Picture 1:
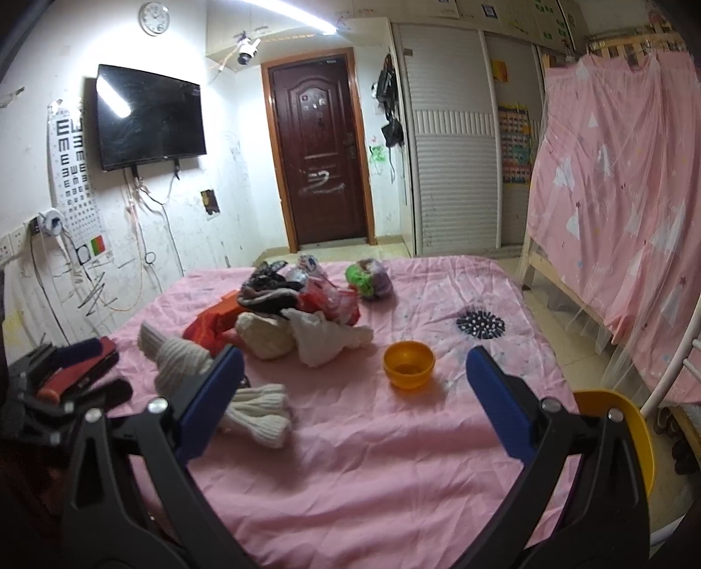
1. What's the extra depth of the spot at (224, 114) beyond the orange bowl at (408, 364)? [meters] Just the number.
1.659
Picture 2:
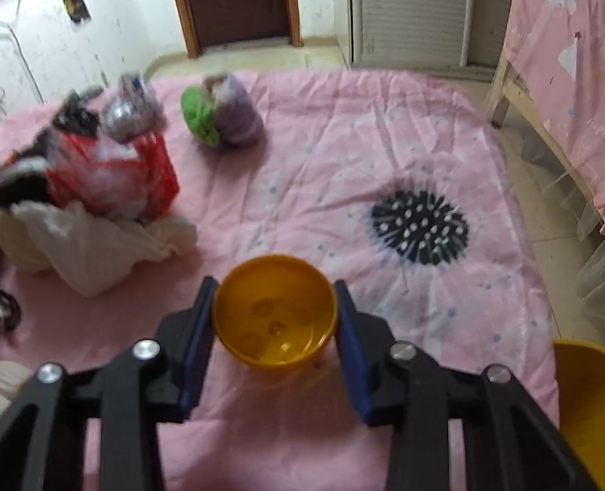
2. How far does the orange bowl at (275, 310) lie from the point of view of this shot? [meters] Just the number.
0.116
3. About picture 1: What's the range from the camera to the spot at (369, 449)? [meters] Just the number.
0.145
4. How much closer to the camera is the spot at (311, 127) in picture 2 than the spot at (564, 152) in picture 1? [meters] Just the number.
0.812
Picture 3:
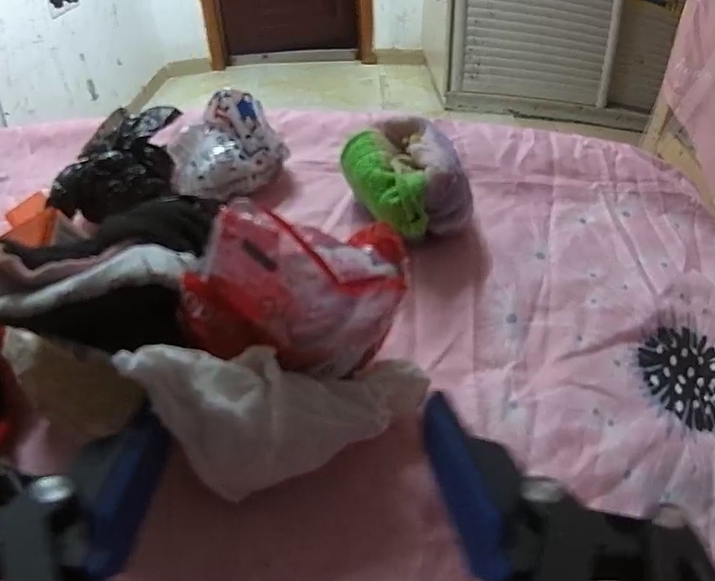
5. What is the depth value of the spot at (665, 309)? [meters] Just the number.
0.169
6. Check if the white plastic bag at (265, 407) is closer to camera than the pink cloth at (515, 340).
Yes.
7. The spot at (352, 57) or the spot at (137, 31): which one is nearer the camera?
spot at (137, 31)
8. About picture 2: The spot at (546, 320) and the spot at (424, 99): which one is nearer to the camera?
spot at (546, 320)
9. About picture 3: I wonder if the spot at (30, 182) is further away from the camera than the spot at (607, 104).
No.
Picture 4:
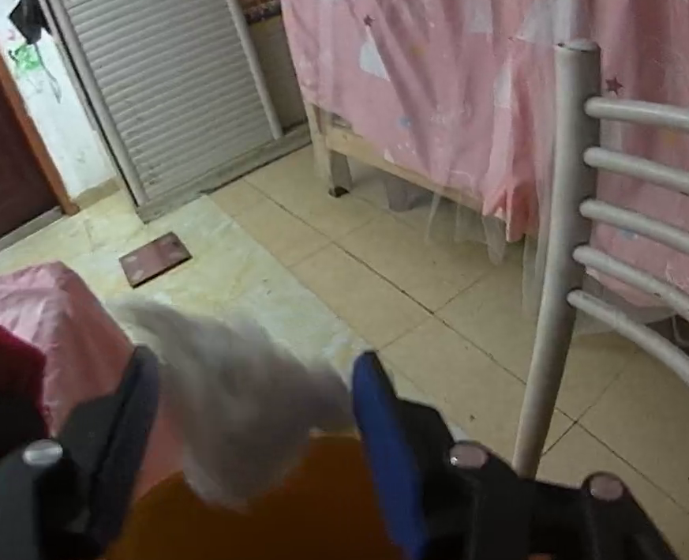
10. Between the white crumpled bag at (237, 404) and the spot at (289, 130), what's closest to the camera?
white crumpled bag at (237, 404)
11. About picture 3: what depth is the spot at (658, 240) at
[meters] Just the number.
0.197
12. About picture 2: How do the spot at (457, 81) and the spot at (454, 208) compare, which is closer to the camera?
spot at (454, 208)
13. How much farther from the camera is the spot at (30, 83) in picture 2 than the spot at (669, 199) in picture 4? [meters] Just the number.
0.158
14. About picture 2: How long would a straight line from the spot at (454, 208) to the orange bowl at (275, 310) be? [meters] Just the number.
0.112
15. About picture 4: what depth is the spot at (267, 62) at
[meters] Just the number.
2.101
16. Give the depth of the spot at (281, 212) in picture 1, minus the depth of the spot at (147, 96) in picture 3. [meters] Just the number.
0.555
